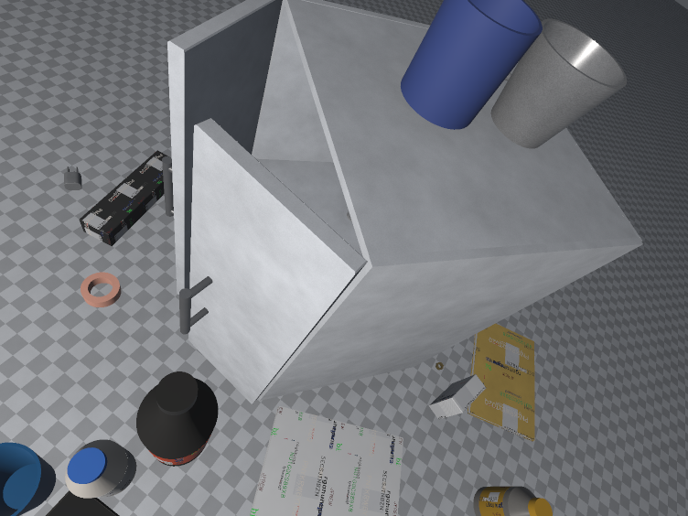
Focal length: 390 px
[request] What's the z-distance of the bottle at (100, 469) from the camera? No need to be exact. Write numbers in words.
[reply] fourteen inches
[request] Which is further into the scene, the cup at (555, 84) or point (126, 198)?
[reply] point (126, 198)
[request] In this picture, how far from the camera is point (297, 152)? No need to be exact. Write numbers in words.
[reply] twenty-two inches
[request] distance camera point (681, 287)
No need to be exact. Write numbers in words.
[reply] forty-five inches
